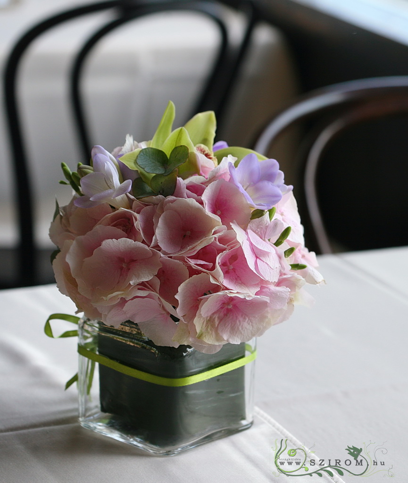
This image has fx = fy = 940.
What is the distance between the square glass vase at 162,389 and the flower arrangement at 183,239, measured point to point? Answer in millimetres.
My estimate is 99 millimetres.
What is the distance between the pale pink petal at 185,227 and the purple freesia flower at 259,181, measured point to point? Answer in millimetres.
My estimate is 54 millimetres.
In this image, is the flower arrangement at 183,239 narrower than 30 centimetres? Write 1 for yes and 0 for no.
1
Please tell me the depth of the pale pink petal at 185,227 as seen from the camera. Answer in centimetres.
It's roughly 52.4 centimetres from the lens.
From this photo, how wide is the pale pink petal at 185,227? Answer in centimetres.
Maybe 3.6 centimetres.
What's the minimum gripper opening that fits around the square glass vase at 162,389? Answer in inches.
Maybe 2.6 inches.
